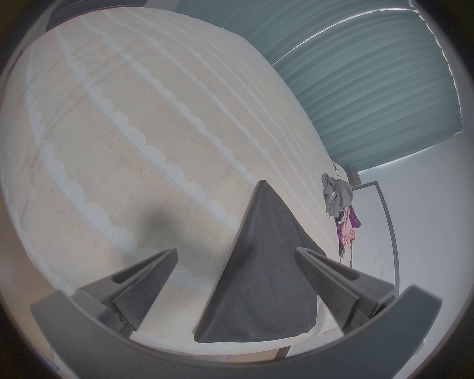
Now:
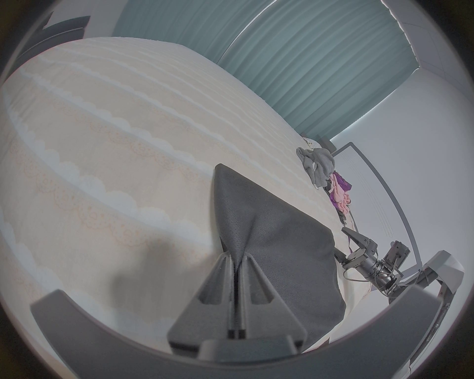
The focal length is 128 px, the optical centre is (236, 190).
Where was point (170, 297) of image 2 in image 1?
[212, 264]
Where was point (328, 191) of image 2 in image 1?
[338, 221]
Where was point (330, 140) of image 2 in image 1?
[358, 172]
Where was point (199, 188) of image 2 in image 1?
[246, 195]
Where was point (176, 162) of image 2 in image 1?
[234, 170]
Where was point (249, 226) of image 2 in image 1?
[270, 231]
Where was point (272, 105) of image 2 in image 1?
[313, 120]
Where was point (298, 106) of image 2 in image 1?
[338, 130]
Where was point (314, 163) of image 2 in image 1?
[334, 192]
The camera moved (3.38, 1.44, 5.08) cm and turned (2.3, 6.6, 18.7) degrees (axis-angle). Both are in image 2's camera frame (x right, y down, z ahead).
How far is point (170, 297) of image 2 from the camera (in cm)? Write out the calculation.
In image 1: (212, 264)
Lens distortion: too large to triangulate
Depth by eye ≈ 6.5 cm
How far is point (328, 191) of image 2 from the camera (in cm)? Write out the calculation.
In image 1: (338, 221)
Lens distortion: too large to triangulate
Depth by eye ≈ 59.4 cm
